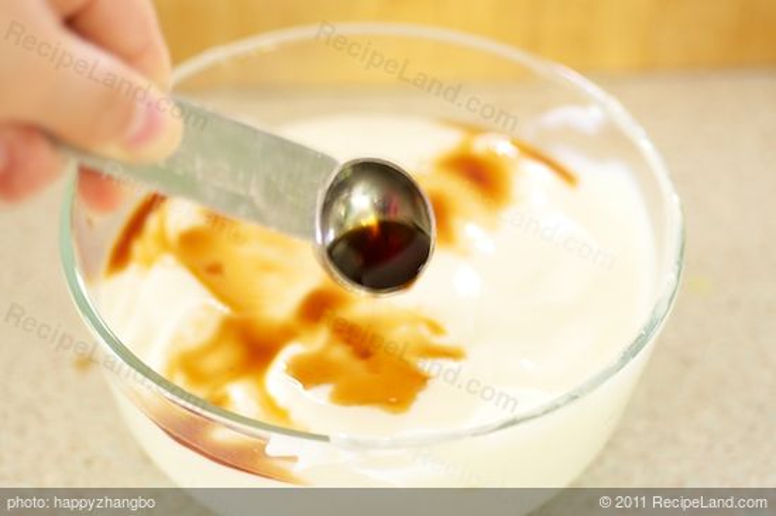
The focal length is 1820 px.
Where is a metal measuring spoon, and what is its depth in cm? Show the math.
Location: (298, 198)
Edge pixels: (67, 147), (433, 243)
Size in pixels = √((433 - 67)² + (243 - 147)²) = 378 px
True size ≈ 9.7 cm
Distance from the camera = focal length × true size / size in pixels = 1820 × 9.7 / 378 = 46.7 cm
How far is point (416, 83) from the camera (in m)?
0.606
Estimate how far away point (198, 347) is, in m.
0.504
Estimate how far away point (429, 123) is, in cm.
59.5
